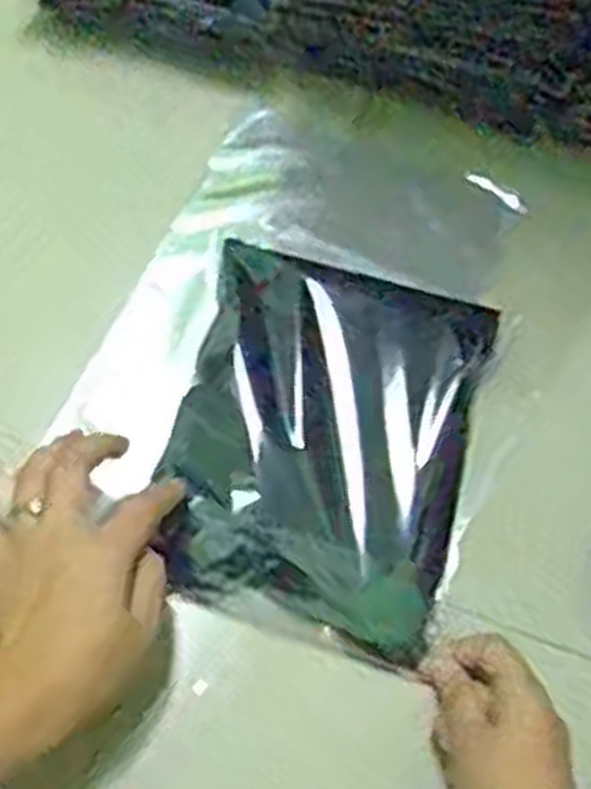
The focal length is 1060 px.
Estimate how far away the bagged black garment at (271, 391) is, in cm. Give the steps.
Edges: (419, 196), (202, 608)
Actual size ≈ 25.1 cm
Size in pixels = sqrt((419 - 202)^2 + (608 - 196)^2) = 466 px
Depth = focal length * actual size / size in pixels = 1060 * 25.1 / 466 = 57.1 cm
